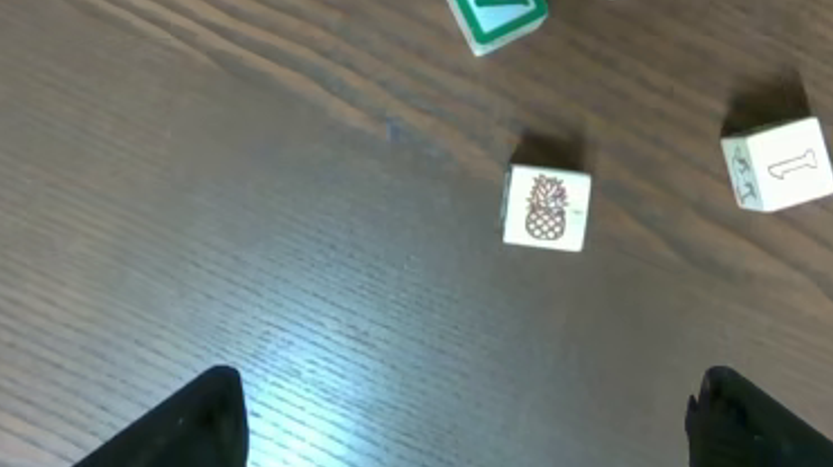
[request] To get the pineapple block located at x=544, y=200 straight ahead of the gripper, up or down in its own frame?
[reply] Down
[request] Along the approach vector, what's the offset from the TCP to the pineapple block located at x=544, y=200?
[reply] 16.9 centimetres
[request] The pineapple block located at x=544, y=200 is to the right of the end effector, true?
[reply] Yes
